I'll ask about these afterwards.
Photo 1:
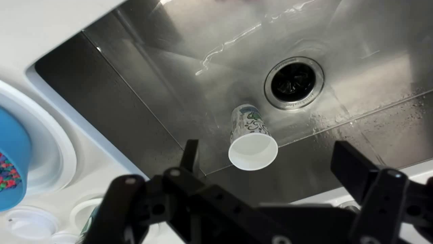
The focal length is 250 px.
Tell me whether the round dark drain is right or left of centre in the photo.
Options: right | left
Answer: right
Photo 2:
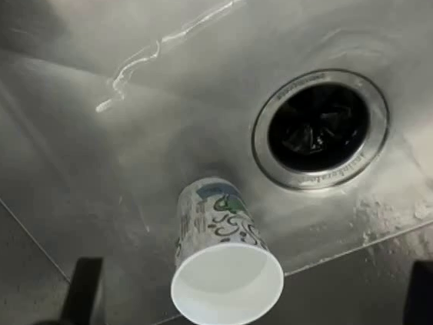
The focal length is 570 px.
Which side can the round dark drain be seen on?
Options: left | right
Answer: right
